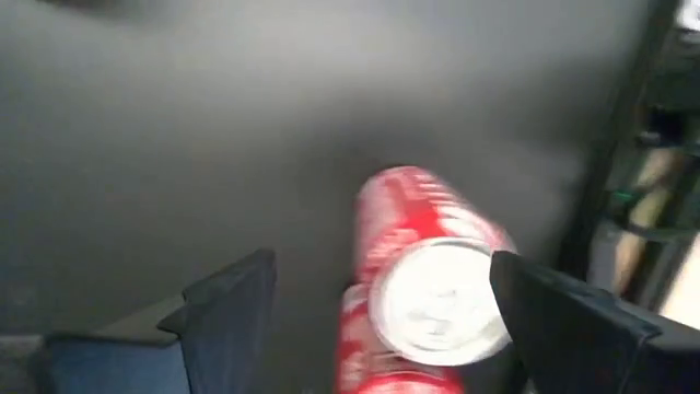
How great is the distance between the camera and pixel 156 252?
0.852ft

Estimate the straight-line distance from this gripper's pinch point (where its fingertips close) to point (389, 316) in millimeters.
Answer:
37

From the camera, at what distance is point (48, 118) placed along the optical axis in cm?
23.6

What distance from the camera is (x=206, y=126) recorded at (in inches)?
9.25

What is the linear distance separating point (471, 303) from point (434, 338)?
0.020 m

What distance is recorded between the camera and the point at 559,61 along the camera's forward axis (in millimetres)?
219

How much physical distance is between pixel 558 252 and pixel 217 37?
273mm

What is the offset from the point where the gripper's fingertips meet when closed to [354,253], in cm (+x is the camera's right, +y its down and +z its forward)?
(-0.9, 2.0, 14.8)

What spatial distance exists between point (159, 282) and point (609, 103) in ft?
1.111

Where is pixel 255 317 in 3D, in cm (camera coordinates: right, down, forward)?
(-2.4, 2.9, 8.7)

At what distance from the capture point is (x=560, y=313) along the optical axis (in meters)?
0.076

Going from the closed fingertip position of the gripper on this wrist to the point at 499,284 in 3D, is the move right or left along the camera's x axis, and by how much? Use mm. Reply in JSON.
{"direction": "right", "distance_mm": 32}

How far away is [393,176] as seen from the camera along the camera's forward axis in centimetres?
22.0

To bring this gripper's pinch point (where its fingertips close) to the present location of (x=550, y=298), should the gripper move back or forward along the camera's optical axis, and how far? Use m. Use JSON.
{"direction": "back", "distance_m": 0.031}

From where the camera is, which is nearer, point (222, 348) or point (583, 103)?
point (222, 348)

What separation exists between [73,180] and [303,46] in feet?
0.612

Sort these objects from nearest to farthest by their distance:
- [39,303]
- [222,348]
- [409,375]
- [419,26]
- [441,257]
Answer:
[222,348], [441,257], [409,375], [419,26], [39,303]

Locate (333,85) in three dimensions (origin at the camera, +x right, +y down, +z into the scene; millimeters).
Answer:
(-12, -73, 226)

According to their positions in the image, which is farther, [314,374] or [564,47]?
[314,374]

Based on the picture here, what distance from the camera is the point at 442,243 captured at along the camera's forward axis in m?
0.129

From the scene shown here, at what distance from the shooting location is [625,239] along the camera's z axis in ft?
0.796

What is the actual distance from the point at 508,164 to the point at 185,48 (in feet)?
0.732

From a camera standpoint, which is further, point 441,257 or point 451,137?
point 451,137

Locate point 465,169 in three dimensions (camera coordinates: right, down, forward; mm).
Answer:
(76, -21, 238)

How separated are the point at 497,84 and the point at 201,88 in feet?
0.624

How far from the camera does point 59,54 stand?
225 millimetres

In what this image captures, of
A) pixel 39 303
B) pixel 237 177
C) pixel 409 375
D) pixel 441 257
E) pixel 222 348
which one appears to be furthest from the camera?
pixel 39 303
